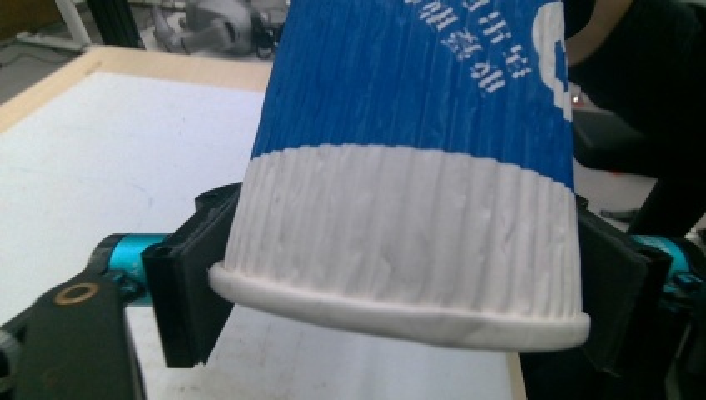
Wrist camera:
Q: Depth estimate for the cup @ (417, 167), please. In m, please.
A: 0.059
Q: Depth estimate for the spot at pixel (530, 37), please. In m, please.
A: 0.061
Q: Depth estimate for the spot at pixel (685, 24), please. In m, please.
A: 0.221
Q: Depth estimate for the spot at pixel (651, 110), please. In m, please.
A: 0.260
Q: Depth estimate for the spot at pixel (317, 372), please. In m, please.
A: 0.235
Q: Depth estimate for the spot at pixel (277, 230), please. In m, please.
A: 0.064
